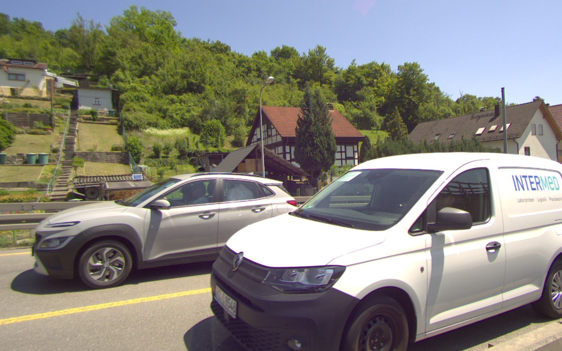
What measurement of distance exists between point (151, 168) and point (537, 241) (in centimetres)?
2949

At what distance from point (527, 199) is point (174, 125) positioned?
4882 centimetres

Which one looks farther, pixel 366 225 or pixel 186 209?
pixel 186 209

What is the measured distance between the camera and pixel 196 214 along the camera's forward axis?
17.3ft

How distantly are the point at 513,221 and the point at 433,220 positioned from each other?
79 cm

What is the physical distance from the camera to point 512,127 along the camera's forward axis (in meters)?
40.9

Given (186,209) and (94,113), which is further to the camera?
(94,113)

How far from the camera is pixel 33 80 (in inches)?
2053

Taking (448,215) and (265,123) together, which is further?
(265,123)

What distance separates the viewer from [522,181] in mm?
3874

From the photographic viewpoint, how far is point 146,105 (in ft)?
166

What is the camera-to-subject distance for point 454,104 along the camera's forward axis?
70.7 metres

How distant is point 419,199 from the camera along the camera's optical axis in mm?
5125

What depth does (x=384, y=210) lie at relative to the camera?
4056mm

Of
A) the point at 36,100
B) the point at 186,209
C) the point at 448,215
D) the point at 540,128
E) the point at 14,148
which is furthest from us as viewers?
the point at 36,100

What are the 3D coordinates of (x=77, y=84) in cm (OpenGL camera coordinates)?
(-2855, 1232, -5003)

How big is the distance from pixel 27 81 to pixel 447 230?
63.3 meters

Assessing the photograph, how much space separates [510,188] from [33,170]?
32.5m

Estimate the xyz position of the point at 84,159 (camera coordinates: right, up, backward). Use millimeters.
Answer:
(-18657, 1463, -33781)

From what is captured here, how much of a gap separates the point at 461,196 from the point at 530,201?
1096mm

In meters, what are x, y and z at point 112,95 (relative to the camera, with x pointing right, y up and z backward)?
(-26.71, 12.22, -56.17)

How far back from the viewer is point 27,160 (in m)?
30.8

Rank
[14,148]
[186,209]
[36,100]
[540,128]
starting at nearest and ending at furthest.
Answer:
[186,209], [14,148], [540,128], [36,100]
